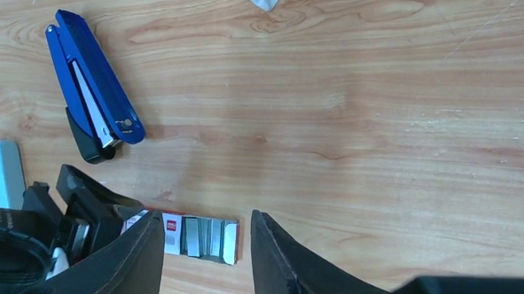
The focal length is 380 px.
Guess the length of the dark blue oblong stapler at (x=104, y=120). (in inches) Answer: About 5.5 in, I think.
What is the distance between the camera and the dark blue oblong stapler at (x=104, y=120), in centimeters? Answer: I'd say 36.5 cm.
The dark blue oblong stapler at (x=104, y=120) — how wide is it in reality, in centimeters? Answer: About 5.3 cm.
